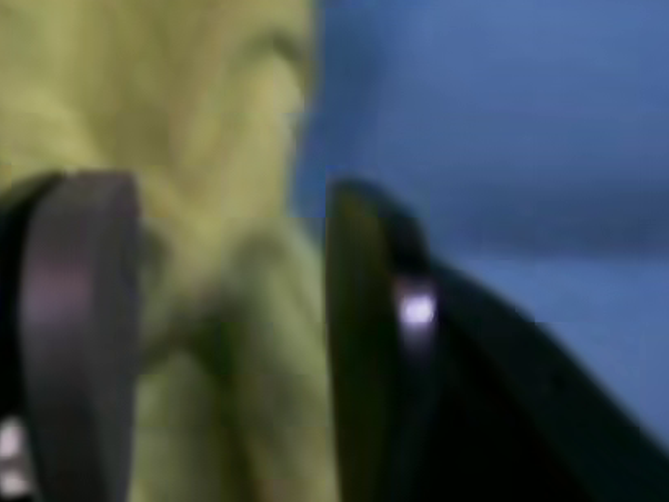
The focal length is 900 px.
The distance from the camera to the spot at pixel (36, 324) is 0.08 m.
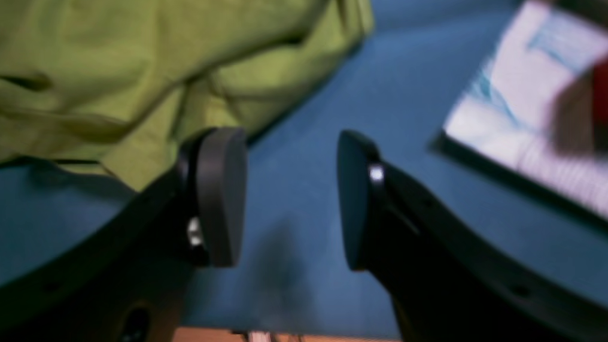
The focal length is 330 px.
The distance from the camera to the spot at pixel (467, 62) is 0.17 m.
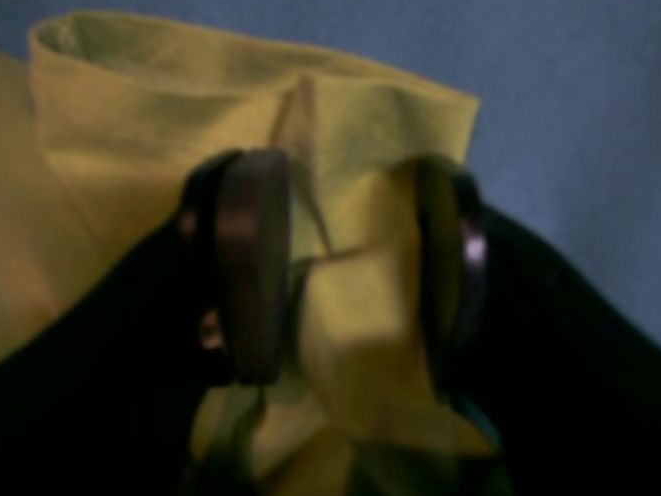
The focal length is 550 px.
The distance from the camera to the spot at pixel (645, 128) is 0.10 m.
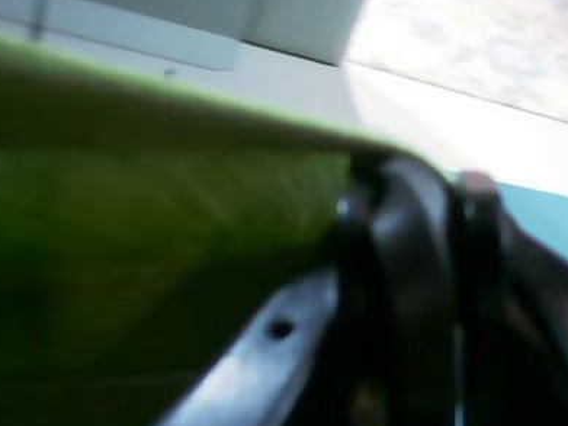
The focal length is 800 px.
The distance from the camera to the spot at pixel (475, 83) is 0.83 m.
